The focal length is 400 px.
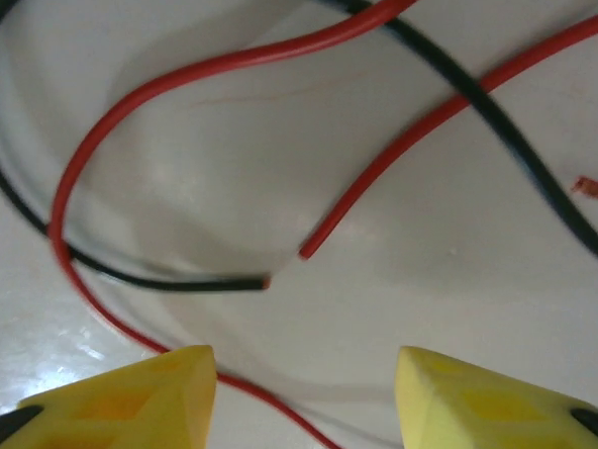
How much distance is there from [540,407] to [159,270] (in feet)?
0.30

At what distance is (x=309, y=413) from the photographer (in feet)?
0.45

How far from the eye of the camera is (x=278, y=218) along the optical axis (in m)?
0.10

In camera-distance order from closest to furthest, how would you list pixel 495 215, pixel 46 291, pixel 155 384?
pixel 155 384, pixel 495 215, pixel 46 291

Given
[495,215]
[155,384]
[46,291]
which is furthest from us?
[46,291]

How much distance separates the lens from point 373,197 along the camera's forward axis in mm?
93

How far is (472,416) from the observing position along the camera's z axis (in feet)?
0.20

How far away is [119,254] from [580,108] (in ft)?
0.37

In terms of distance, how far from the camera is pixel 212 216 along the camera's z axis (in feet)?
0.33

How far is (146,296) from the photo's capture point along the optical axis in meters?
0.12

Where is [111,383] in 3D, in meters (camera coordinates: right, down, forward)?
(-0.035, 0.029, 0.073)

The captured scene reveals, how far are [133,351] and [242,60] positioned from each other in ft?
0.32

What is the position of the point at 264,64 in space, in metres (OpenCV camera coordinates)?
(-0.007, -0.032, 0.079)

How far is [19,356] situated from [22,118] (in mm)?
88

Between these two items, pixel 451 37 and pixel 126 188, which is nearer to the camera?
pixel 451 37

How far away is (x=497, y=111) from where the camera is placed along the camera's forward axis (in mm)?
79

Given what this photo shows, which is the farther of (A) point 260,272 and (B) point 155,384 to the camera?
(A) point 260,272

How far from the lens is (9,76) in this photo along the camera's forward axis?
85 mm

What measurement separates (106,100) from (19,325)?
3.36 inches

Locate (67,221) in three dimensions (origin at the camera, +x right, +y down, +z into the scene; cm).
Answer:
(-6.1, -0.1, 10.3)

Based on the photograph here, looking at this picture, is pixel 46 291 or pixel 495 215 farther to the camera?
pixel 46 291

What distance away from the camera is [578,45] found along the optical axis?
7.3 centimetres
